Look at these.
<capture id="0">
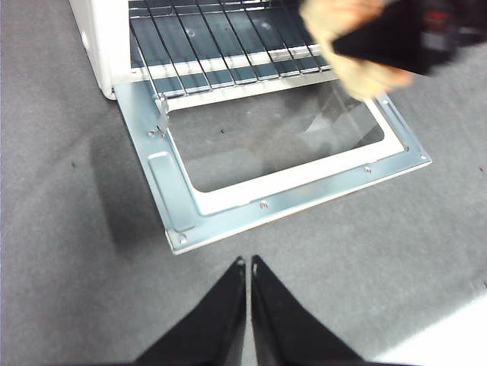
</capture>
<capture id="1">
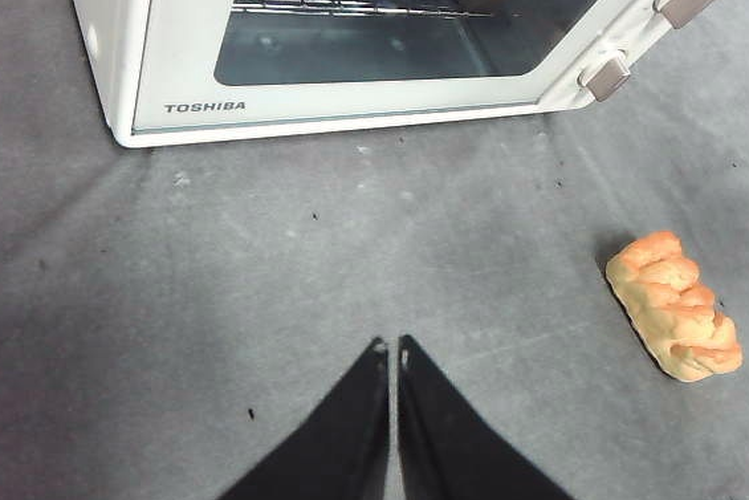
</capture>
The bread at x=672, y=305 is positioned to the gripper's right.
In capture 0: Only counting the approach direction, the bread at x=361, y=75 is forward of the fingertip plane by 16.8 centimetres.
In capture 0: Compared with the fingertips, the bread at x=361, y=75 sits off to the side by 8.7 centimetres to the right.
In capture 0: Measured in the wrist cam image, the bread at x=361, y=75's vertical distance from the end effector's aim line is 5.6 centimetres up.
